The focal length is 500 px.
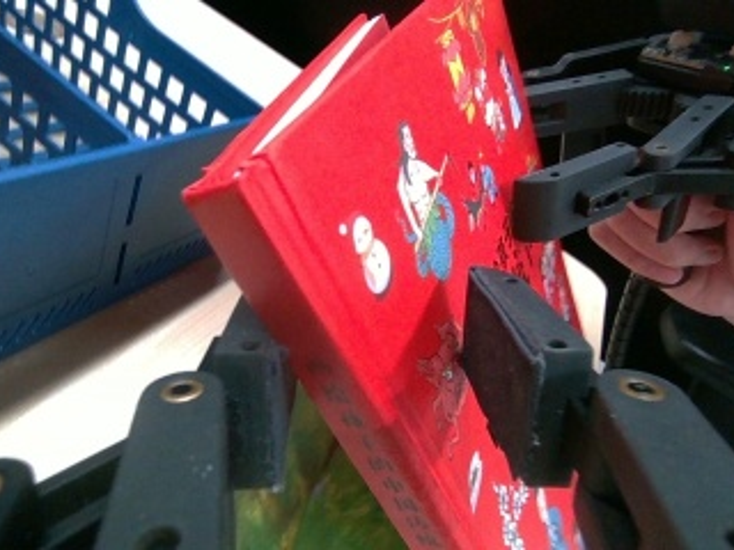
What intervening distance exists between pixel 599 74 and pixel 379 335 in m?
0.186

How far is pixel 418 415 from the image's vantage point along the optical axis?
10.5 cm

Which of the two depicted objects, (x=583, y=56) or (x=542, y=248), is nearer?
(x=542, y=248)

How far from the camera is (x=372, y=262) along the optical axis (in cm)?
9.8

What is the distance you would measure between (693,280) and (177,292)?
0.264 meters

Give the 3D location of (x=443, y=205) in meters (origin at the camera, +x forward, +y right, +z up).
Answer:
(0.129, 0.019, 0.018)

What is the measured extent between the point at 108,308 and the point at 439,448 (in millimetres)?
181

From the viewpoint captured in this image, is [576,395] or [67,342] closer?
[576,395]

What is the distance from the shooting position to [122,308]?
0.231 m

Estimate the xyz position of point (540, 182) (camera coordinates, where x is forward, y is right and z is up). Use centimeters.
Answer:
(15.8, 5.3, 2.9)

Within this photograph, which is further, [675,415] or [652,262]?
[652,262]

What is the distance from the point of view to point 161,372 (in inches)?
8.54

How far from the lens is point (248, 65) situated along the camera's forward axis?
50.5 centimetres

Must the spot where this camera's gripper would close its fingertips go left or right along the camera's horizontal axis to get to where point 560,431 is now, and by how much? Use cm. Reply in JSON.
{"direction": "right", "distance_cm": 2.6}

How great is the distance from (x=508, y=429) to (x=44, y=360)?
0.192 meters

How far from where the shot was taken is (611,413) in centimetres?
6.5

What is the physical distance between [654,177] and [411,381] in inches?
4.60

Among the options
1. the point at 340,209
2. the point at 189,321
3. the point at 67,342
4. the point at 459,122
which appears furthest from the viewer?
the point at 189,321

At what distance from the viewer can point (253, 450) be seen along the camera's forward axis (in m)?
0.075

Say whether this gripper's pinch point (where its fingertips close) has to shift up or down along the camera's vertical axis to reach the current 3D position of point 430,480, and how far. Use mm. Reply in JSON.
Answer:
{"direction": "down", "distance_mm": 36}

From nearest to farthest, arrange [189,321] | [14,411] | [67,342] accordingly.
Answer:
[14,411] → [67,342] → [189,321]

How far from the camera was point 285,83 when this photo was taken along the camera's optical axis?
0.516 m

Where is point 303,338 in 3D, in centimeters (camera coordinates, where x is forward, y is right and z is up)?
(7.5, -1.0, -1.0)

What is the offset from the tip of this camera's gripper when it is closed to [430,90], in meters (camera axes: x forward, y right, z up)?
(0.017, 0.014, 0.056)

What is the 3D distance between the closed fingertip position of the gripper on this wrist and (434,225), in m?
0.026

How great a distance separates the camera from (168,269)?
0.253 metres
